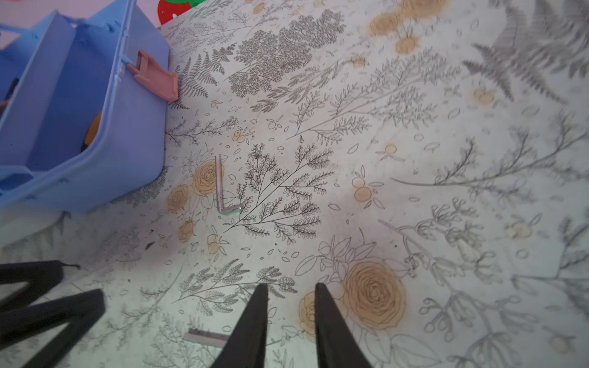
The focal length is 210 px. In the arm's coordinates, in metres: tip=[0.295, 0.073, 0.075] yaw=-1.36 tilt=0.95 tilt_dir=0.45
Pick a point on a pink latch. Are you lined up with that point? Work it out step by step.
Pink latch: pixel (160, 81)
Spot straight below the gripper: (317, 291)
Offset right in the image ~ -0.188 m
Offset up in the image ~ 0.234 m
Image right, in the arm's axes = (cos(yaw), sin(yaw)) = (cos(-1.36), sin(-1.36)) = (0.209, -0.978)
Image up, in the arm's axes = (-sin(yaw), cos(yaw)) = (0.978, 0.209)
Move = offset right * image right + offset up * image up = -0.188 * (0.209, -0.978) + 0.234 * (0.978, 0.209) = (0.190, 0.233) m
Goal = tip + move = (0.295, 0.073) + (0.190, 0.233) = (0.485, 0.306) m
Distance to move = sqrt(0.190**2 + 0.233**2) = 0.301 m
Lined up (within 0.02 m)? 0.301 >= 0.02, so no
